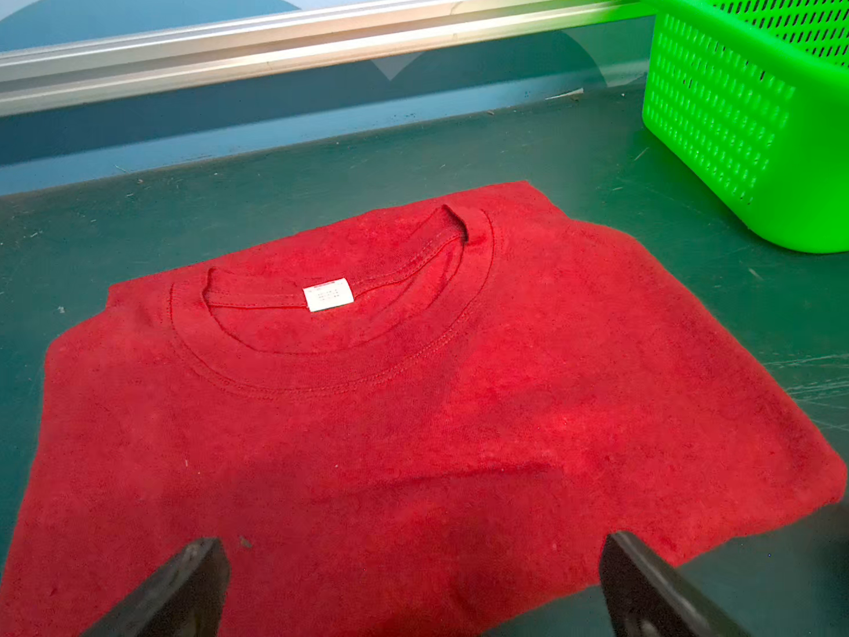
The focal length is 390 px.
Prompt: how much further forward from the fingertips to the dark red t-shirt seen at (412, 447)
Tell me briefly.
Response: 5.9 centimeters.

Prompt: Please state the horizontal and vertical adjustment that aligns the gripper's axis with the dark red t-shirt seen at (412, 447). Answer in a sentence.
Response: Move 0.2 centimeters to the left and 3.9 centimeters down.

